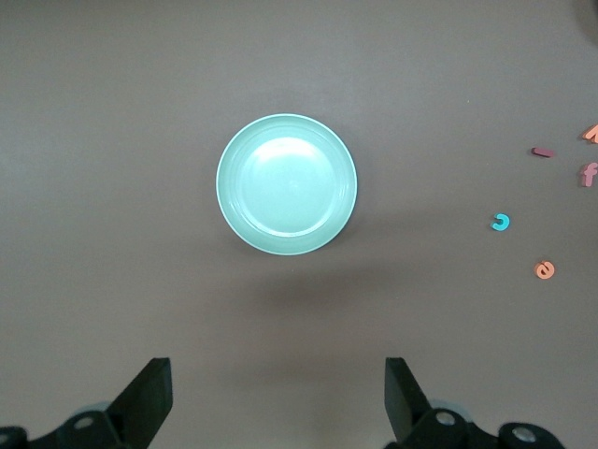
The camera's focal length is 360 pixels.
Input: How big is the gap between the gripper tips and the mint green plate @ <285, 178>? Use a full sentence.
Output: The separation between the fingertips and the mint green plate @ <285, 178> measures 15.0 inches.
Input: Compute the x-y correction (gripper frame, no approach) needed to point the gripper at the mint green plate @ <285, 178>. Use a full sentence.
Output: To center the mint green plate @ <285, 178> on the tool axis, the gripper moves 0.5 inches to the left and 4.0 inches up.
